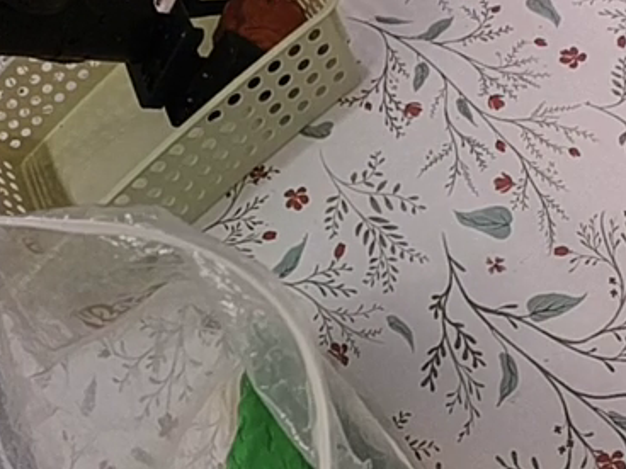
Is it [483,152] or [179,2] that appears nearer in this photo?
[179,2]

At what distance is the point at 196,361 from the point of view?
355 millimetres

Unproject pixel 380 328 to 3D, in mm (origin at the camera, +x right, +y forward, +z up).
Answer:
(38, 322, -53)

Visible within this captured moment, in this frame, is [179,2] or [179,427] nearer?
[179,2]

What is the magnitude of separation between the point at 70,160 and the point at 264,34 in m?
0.214

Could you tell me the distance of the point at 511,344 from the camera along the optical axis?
0.293 m

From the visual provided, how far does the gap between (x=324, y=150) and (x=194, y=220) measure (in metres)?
0.100

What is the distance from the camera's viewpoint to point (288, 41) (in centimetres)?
31.7

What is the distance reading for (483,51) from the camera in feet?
1.174

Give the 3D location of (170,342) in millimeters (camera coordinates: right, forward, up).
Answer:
(-92, 365, -69)

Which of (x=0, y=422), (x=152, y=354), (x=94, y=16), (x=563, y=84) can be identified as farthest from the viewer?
(x=0, y=422)

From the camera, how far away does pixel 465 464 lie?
10.99 inches

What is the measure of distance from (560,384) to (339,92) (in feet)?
0.749

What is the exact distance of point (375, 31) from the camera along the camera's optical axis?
15.56 inches

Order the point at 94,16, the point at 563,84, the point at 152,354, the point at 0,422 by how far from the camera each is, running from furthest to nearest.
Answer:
the point at 0,422, the point at 152,354, the point at 563,84, the point at 94,16

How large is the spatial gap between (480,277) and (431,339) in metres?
0.044

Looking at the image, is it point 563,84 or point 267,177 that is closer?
point 563,84

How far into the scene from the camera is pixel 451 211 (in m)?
0.330

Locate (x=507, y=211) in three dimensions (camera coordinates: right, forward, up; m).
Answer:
(0.110, 0.318, 0.014)

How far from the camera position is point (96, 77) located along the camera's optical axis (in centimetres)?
47.6

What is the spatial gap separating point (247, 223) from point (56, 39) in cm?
16.8

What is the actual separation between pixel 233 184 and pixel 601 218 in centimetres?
23.3

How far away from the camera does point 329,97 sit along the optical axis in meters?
0.375
